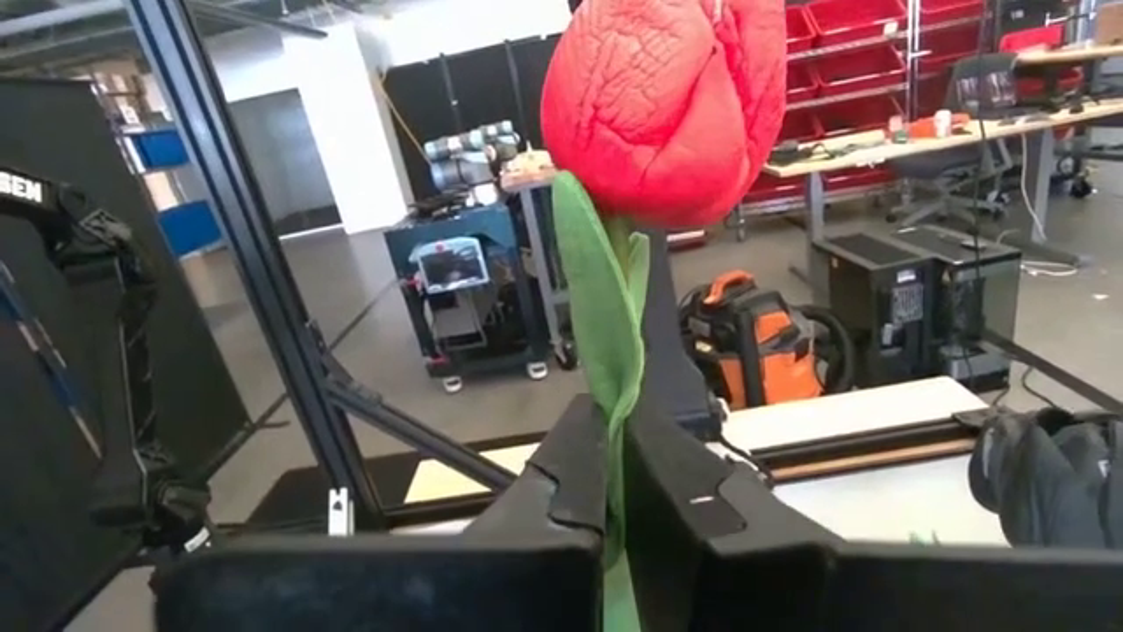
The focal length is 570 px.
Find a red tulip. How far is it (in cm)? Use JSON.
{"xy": [664, 78], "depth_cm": 8.3}
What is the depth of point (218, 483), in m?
2.462
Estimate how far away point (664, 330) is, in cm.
57.4
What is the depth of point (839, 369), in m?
2.055
